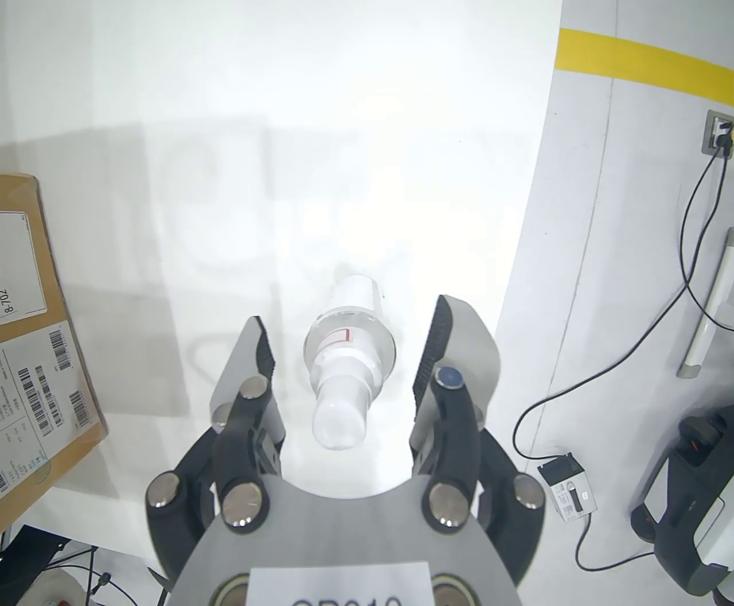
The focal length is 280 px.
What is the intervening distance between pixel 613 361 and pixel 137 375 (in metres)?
1.157

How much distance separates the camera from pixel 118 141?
17.5cm

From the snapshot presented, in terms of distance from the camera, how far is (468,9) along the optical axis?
14.5 centimetres

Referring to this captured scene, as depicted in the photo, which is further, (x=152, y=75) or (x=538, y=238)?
(x=538, y=238)

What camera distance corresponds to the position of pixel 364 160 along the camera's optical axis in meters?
0.173

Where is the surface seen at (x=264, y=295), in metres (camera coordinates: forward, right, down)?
(0.203, -0.066, -0.004)

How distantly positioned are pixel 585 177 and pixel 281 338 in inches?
35.07

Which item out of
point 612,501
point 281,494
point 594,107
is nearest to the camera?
point 281,494

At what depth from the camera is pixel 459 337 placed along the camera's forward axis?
9.7 centimetres

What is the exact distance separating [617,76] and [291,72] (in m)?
0.952

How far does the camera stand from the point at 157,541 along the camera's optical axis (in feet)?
0.201

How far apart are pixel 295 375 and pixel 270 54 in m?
0.218

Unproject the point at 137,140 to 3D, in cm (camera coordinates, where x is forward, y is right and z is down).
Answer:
(17.5, -14.3, -10.8)

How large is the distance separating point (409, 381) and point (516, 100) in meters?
0.205

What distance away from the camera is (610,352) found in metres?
0.807

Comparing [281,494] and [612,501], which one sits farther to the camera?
[612,501]

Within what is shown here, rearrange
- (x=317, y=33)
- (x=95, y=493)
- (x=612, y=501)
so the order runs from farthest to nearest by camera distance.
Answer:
(x=612, y=501) → (x=95, y=493) → (x=317, y=33)

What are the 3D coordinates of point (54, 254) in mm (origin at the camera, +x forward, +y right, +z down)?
(199, -228, -37)

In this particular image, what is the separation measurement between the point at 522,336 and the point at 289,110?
34.16 inches

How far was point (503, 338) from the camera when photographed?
2.676ft

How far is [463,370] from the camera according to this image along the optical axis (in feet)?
0.299

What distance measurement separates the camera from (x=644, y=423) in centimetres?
86.8

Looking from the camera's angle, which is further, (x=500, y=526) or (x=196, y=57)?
(x=196, y=57)
